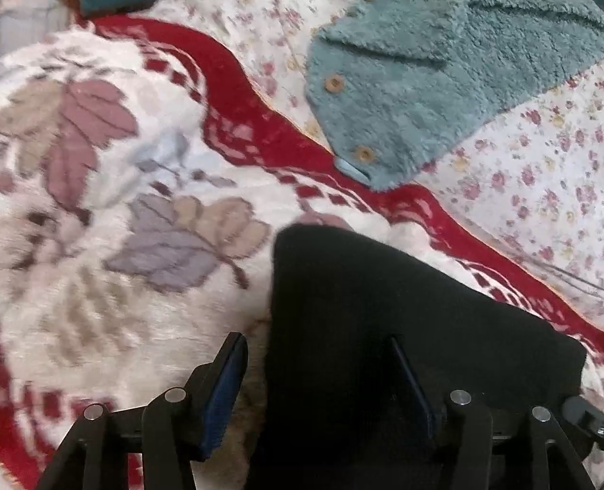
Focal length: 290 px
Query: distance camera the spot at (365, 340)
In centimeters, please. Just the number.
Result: 11.2
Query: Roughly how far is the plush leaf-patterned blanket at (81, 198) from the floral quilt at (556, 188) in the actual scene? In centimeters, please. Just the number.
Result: 63.1
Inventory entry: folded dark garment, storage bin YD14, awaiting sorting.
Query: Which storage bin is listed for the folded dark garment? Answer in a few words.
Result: Storage bin YD14
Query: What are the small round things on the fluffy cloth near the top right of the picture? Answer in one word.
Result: Buttons
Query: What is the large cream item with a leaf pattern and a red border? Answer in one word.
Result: Blanket
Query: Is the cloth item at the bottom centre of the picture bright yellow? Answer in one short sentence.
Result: No, it is black.
